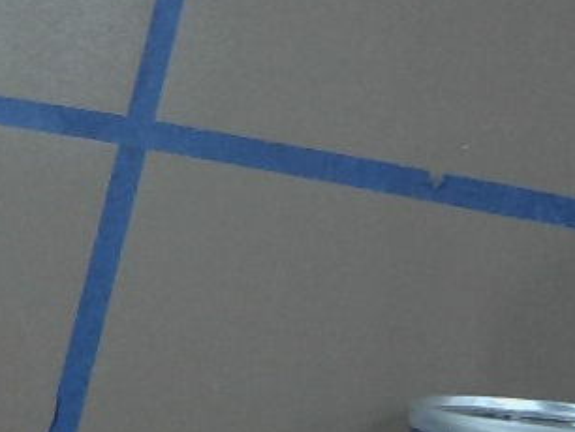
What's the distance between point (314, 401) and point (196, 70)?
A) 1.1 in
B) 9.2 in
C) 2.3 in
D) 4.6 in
D
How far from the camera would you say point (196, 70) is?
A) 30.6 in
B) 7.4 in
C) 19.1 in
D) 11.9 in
D
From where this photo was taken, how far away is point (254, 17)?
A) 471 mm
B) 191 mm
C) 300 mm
C
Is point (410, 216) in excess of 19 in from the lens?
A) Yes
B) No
B
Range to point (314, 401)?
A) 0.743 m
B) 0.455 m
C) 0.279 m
C
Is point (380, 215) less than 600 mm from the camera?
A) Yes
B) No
A
